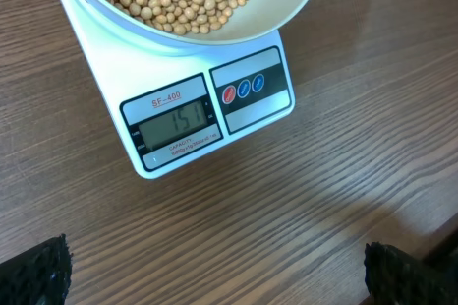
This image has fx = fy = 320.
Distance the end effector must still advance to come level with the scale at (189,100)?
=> 16.2 cm
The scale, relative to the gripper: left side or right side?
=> left
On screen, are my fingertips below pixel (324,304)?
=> no
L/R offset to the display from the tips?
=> 3.7 cm to the left
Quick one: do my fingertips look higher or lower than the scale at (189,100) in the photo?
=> lower
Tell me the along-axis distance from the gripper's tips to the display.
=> 15.4 cm
